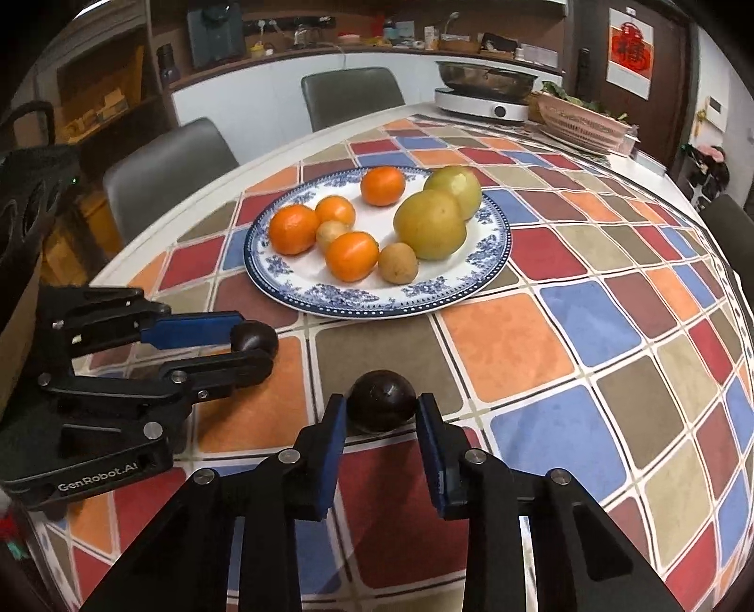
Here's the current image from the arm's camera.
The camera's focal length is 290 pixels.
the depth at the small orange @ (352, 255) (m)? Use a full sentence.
The estimated depth of the small orange @ (352, 255) from the camera is 0.175 m.
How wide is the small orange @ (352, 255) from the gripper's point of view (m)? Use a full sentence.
To grasp the small orange @ (352, 255), the gripper must open about 0.031 m.
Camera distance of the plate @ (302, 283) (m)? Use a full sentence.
From the viewpoint of this photo, the plate @ (302, 283) is 0.182 m away.
